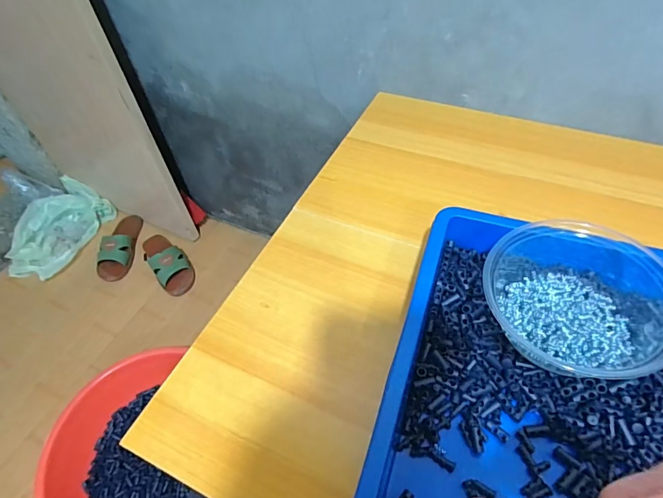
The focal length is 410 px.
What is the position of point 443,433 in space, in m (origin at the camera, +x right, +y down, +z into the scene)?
(0.089, 0.146, 0.323)

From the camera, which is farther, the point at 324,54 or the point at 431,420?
the point at 324,54

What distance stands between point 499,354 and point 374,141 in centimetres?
34.2

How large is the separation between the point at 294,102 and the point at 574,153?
465mm

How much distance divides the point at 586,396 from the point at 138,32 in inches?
35.93

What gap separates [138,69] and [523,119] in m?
0.773

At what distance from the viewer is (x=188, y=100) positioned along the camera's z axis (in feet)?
2.841

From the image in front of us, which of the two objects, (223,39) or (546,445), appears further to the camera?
(223,39)

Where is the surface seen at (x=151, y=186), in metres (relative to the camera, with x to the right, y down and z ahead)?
(-0.471, -0.164, 1.067)

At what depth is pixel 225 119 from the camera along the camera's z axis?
2.831ft

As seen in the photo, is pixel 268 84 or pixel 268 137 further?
pixel 268 137

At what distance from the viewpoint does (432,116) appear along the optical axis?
2.006 ft

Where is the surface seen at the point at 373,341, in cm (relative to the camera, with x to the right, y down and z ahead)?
(3.9, 8.8, 38.5)

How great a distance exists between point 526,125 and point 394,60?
0.217 m

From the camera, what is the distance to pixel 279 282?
429 millimetres

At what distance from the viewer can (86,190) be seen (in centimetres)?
120.6

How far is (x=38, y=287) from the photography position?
1.018 metres

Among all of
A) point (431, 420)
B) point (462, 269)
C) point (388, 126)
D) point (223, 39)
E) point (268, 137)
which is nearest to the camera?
point (431, 420)

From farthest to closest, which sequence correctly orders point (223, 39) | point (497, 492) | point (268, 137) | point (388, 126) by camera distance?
point (268, 137), point (223, 39), point (388, 126), point (497, 492)

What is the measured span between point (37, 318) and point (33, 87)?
1.807 ft

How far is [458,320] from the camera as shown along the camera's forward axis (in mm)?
359

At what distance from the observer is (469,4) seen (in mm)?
516

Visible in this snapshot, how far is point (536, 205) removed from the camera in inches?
18.96
